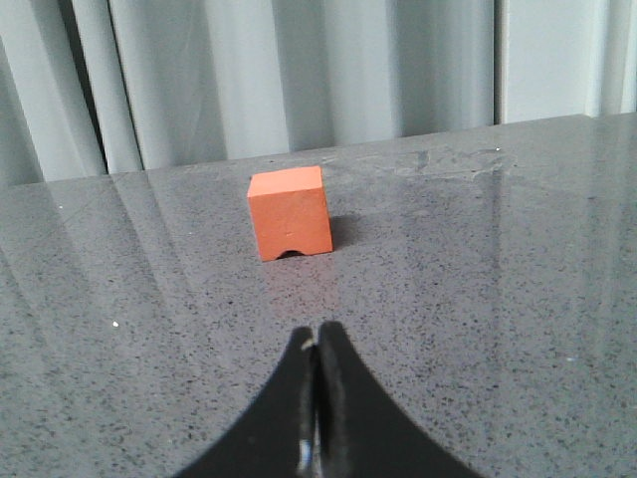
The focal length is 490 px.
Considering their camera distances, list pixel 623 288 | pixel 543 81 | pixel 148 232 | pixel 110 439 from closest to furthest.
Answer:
pixel 110 439, pixel 623 288, pixel 148 232, pixel 543 81

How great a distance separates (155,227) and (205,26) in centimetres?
31.6

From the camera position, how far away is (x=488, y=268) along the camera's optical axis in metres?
0.354

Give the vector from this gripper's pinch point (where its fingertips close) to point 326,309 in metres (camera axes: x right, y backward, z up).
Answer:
(0.005, -0.217, -0.024)

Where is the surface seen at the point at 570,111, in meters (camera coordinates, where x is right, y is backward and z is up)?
(0.359, -0.694, 0.163)

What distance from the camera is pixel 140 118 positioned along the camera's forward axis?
0.719 m

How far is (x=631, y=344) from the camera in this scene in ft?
0.865

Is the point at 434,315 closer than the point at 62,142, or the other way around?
the point at 434,315

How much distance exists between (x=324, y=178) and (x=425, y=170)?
0.119m

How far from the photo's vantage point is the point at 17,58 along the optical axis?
689mm

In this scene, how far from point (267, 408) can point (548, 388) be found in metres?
0.212

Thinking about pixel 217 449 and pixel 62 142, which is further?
pixel 62 142

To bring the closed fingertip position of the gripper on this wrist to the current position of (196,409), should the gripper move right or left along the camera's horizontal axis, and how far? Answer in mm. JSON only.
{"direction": "left", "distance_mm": 66}

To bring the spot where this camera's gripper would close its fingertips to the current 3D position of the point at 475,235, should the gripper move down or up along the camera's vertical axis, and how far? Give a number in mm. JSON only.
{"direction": "up", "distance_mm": 25}

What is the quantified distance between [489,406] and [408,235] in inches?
7.85

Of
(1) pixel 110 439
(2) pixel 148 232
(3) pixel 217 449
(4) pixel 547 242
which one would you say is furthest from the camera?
(2) pixel 148 232

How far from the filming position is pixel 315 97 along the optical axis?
70.7 cm

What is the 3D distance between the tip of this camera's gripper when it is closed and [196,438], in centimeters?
15.9

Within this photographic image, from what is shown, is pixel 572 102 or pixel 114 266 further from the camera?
pixel 572 102

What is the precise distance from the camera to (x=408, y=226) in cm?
43.7

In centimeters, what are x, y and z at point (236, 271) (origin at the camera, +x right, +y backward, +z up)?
(-6.5, -40.4, -3.6)

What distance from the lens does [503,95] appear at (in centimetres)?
69.4

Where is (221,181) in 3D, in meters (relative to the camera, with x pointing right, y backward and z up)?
(-0.123, -0.644, 0.060)

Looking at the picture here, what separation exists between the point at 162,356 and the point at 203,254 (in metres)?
0.145

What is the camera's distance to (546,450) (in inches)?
8.33

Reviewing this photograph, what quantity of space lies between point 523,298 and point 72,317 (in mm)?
321

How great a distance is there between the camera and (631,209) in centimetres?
41.0
